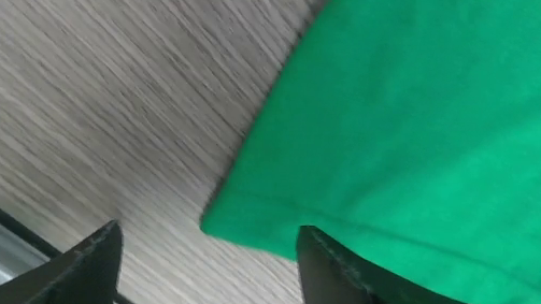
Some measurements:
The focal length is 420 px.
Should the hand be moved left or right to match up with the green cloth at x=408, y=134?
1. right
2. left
1
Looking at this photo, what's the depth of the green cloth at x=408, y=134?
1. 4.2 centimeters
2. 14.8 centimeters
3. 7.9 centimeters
2
